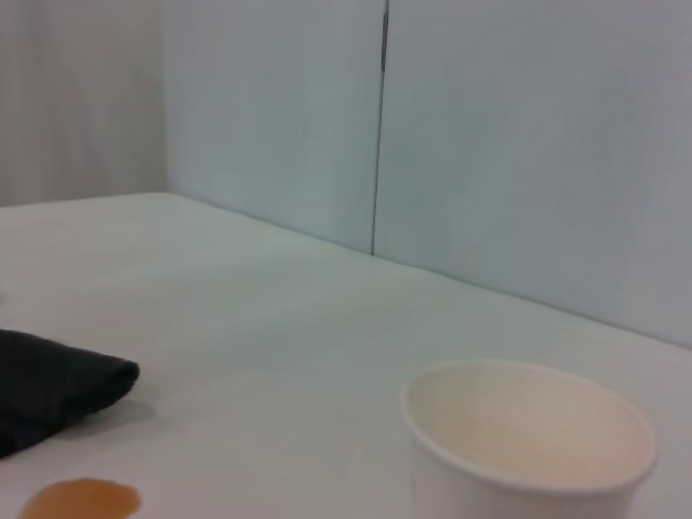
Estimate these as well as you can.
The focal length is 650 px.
Let me know whether the point at [151, 175] is farther from the camera than 70 centimetres. (Y/N) Y.
Estimate the extra distance from the camera to the point at [97, 271] compared with the stain seen at [81, 501]. Measure in centimeters. Number only. 29.3
How far off is the rag from whoever took this picture in centimeters? Number only. 30.6
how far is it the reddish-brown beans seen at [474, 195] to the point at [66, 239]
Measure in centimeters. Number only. No reddish-brown beans in view.
